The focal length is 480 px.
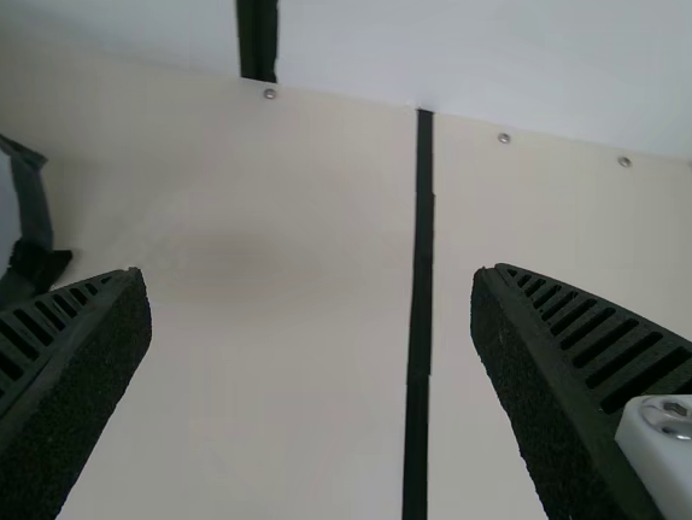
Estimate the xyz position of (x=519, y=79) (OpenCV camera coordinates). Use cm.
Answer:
(17.5, -18.3, 47.2)

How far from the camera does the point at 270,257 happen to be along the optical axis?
40.3 centimetres

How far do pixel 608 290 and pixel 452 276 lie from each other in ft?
0.496

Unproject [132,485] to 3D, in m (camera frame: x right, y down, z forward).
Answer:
(-0.139, 0.146, 0.307)

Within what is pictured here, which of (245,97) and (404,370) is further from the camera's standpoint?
(245,97)

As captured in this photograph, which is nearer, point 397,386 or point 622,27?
point 397,386

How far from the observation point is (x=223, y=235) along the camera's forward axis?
0.406 m

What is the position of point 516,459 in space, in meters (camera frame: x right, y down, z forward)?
(0.126, 0.147, 0.352)

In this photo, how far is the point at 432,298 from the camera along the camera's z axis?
16.01 inches

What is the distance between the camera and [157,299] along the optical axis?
1.215ft

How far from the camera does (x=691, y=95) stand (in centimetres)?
46.9

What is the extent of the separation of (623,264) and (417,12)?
1.011 ft

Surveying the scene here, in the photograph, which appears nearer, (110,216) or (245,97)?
(110,216)

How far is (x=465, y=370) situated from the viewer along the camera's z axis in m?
0.380

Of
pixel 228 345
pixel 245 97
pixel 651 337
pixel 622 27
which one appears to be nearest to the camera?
pixel 651 337

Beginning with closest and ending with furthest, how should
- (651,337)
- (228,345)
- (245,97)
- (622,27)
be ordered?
(651,337)
(228,345)
(622,27)
(245,97)

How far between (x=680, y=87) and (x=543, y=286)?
496mm

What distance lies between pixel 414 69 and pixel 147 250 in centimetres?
31.0

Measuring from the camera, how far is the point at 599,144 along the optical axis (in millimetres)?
534

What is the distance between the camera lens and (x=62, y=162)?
0.419m

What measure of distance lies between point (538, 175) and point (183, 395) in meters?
0.400

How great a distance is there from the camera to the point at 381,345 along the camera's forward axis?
0.379 meters

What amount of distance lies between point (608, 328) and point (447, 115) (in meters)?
0.473
